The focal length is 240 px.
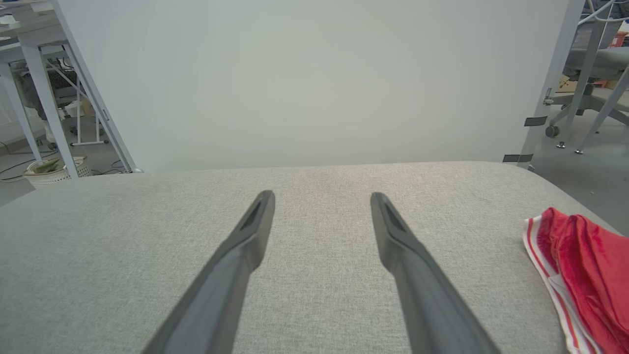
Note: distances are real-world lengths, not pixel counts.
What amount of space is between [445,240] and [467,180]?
166 millimetres

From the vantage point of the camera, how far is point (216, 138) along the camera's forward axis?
0.723m

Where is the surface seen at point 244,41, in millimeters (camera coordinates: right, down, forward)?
(-162, -324, 570)

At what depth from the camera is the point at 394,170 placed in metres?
0.432

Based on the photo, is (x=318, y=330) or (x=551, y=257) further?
(x=551, y=257)

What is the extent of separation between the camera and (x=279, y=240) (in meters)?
0.290

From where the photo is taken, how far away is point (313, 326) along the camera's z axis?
20.3 cm

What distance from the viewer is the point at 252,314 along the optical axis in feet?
0.706

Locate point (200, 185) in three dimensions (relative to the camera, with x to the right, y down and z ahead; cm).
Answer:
(-20.4, 1.6, 43.7)

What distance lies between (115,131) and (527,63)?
1155mm

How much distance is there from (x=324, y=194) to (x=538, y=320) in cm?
26.4

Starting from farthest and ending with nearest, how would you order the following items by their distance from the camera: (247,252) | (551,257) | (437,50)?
(437,50)
(551,257)
(247,252)

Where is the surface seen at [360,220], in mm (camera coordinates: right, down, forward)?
(61, 56, 310)

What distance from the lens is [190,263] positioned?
27.1cm

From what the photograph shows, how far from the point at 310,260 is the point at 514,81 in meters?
0.592

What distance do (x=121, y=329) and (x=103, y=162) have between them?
2.036m

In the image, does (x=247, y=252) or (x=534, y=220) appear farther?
(x=534, y=220)

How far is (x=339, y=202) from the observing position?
1.137 ft

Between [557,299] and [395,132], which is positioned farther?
[395,132]

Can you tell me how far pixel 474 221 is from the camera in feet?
0.963

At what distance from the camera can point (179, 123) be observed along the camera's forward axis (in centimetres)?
72.2

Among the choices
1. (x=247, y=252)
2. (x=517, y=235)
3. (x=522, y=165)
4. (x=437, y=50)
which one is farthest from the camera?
(x=522, y=165)

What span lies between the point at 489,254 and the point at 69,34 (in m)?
1.067
